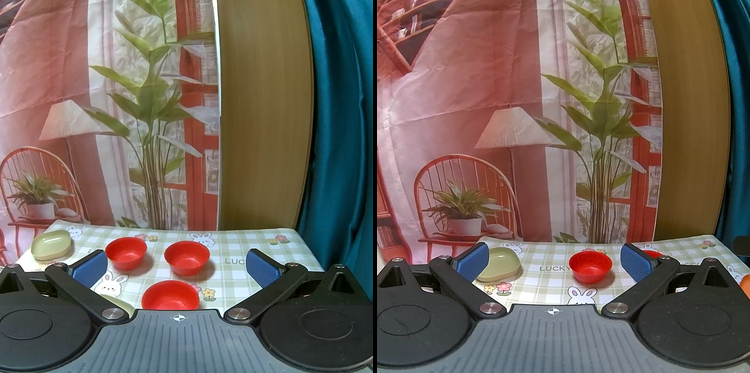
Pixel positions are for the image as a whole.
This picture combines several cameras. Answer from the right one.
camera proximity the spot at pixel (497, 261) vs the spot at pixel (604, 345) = the spot at pixel (604, 345)
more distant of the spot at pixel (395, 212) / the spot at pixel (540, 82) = the spot at pixel (395, 212)
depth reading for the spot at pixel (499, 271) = 0.551 meters
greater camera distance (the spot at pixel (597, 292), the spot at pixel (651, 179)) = the spot at pixel (651, 179)
